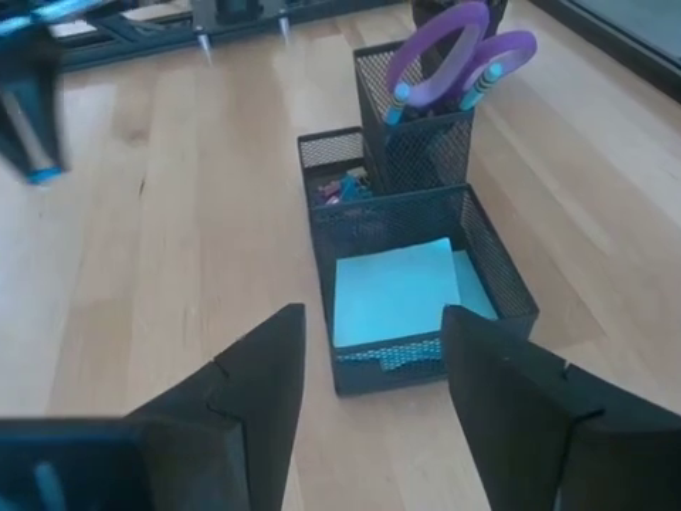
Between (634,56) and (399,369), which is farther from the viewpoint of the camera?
(634,56)

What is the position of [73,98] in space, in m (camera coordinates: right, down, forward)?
(-0.321, -0.188, 0.544)

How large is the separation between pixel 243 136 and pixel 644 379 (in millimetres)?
371

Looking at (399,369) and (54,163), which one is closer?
(399,369)

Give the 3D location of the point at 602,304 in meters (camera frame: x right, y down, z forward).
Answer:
(0.156, 0.029, 0.274)

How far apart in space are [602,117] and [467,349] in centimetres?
39.2

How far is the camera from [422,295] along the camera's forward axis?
0.905ft

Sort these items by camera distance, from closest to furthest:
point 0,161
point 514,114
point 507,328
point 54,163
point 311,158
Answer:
point 507,328
point 54,163
point 311,158
point 514,114
point 0,161

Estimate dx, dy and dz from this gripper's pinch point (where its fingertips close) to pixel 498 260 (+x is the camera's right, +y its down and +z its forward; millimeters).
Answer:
(79, -16, 147)

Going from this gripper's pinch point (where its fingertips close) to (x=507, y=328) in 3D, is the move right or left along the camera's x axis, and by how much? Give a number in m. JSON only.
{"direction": "right", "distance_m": 0.071}

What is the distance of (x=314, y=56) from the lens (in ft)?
1.785

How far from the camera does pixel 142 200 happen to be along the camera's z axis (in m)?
0.394

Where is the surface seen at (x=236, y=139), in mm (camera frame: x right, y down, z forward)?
(-100, -111, 441)

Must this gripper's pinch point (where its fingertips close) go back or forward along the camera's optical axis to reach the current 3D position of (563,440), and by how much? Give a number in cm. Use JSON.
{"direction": "back", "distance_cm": 4.8}

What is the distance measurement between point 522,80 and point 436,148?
252mm

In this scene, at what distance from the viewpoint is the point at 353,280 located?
0.294 metres

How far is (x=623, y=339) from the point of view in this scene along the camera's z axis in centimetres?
25.7

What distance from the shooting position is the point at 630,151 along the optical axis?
1.201 feet

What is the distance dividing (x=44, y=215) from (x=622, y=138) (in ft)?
1.617

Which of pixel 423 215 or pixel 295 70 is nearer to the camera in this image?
pixel 423 215

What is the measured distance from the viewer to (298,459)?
23.3 centimetres

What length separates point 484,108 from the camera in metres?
0.429

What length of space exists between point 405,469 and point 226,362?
180 mm

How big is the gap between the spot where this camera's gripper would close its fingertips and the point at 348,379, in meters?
0.142

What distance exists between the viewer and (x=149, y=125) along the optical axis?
1.570 feet

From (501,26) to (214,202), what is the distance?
1.333 ft

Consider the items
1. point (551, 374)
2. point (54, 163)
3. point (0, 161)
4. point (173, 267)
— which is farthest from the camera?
point (0, 161)
